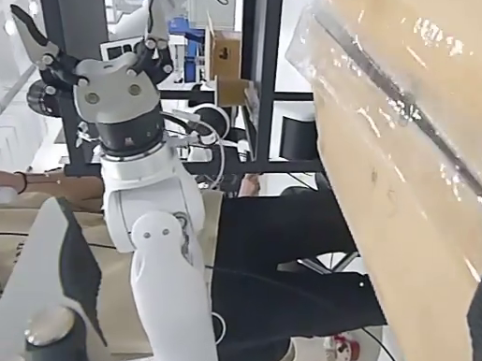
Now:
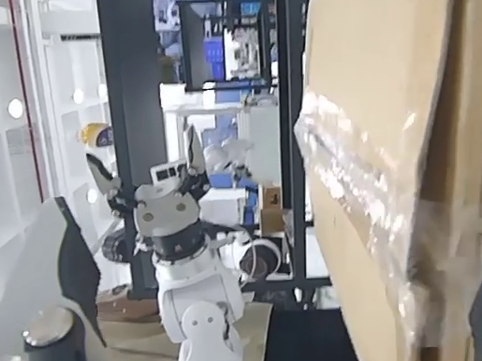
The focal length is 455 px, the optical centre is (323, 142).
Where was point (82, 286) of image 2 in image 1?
on the gripper
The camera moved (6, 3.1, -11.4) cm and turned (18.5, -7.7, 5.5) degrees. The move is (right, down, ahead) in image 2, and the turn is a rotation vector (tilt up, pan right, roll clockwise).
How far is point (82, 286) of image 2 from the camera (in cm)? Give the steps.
In image 1: it moves with the camera, so can't triangulate
Depth ≈ 9.2 cm
